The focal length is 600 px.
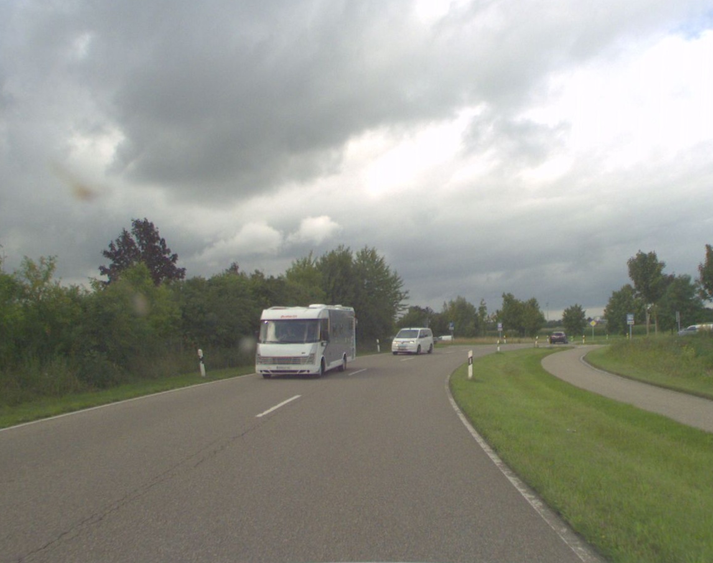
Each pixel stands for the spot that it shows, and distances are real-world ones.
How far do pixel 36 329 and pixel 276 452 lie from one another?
12.5 metres

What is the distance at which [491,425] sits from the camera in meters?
9.58

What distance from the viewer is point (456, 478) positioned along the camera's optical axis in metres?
6.27

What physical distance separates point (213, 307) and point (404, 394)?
16018 millimetres

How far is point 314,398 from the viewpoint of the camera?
14.1 metres

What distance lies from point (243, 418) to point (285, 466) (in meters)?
4.08

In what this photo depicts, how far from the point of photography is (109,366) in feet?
57.7

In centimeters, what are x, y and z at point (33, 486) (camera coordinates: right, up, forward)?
(-324, -203, 584)

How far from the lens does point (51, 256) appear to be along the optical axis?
56.4 feet

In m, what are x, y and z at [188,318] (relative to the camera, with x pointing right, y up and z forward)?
(-7.53, -1.71, 26.85)

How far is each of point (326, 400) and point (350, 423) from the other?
3.76 m

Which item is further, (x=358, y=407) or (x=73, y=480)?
(x=358, y=407)

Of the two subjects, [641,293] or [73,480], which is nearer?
[73,480]

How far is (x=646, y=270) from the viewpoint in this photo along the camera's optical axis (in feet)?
154

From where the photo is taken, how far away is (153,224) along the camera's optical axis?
1520 inches

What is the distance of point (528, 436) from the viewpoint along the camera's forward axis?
8548 millimetres

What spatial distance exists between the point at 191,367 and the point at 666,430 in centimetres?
1869

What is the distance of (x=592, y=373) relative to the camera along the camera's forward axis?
77.9ft

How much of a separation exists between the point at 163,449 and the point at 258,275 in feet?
104

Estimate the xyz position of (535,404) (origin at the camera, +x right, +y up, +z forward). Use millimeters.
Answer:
(3971, -2724, 13329)

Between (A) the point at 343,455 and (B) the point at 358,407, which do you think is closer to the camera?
(A) the point at 343,455

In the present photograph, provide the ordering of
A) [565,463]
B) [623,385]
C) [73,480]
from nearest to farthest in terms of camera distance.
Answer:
[73,480] → [565,463] → [623,385]

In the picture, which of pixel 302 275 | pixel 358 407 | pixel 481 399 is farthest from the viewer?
pixel 302 275
